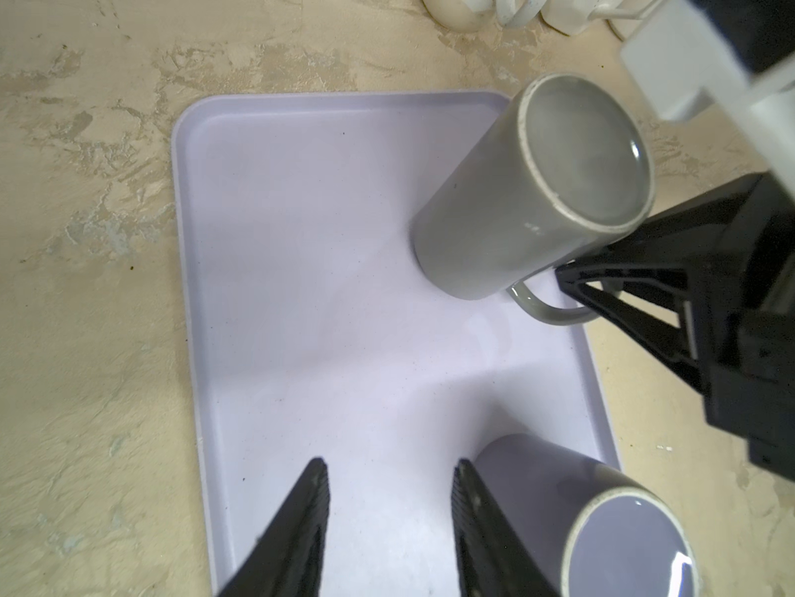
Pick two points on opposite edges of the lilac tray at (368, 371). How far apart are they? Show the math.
Physical size ≈ 25.0 cm
Opposite edges: (190, 359), (550, 326)
Size in pixels = sqrt((550 - 190)^2 + (359 - 326)^2) = 362 px
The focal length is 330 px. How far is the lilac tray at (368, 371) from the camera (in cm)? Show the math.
Depth = focal length * physical size / size in pixels = 330 * 25.0 / 362 = 22.8 cm
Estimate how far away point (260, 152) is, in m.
0.237
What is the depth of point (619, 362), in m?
0.271
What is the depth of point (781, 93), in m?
0.083
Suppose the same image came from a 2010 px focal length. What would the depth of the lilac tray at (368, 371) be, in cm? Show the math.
Depth = focal length * physical size / size in pixels = 2010 * 25.0 / 362 = 138.8 cm
